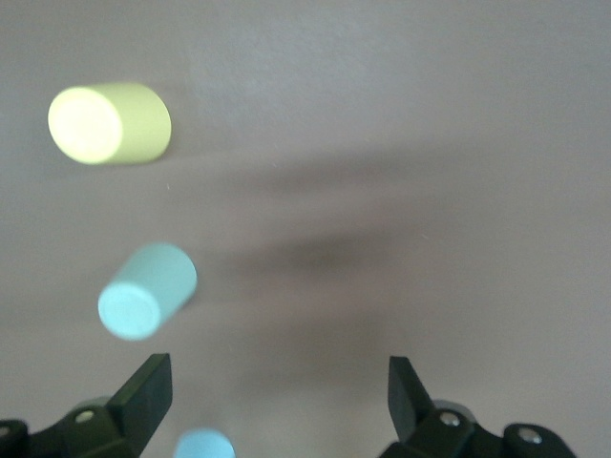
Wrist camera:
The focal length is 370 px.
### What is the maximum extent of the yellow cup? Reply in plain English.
around 0.100 meters

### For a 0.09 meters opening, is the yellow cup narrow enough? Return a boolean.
True

